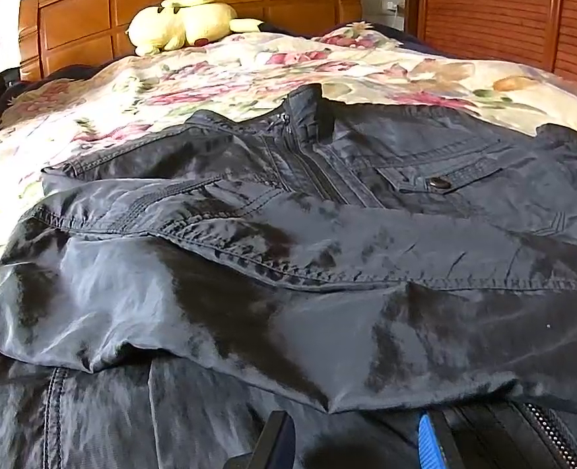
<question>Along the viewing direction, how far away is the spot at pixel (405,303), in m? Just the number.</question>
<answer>0.154</answer>
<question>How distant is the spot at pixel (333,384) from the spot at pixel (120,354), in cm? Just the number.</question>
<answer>8.9</answer>
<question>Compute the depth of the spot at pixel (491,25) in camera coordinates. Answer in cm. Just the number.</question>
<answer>100.1</answer>
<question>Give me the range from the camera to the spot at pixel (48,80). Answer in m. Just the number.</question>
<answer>1.252</answer>
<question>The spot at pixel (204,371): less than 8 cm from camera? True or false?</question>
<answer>false</answer>
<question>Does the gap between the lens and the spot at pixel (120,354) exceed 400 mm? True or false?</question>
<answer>false</answer>
